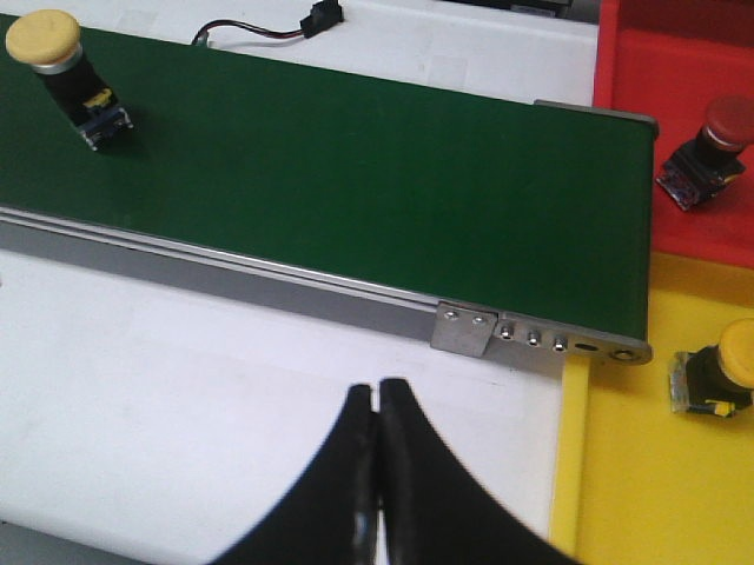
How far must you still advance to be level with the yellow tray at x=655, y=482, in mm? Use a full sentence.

In the gripper's forward direction, the gap from the tips to the yellow tray at x=655, y=482 measures 166 millimeters.

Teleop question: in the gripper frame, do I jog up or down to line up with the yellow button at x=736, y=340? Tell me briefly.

It's down.

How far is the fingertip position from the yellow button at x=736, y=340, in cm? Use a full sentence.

The gap between the jaw tips and the yellow button at x=736, y=340 is about 24.9 centimeters.

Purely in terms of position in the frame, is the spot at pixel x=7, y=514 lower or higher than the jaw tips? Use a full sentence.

The spot at pixel x=7, y=514 is lower in the frame.

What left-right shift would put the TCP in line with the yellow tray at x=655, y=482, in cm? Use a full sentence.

The off-center distance of the yellow tray at x=655, y=482 from the gripper centerline is 15.8 centimeters right.

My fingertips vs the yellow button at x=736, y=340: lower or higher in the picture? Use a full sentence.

The fingertips are lower in the picture.

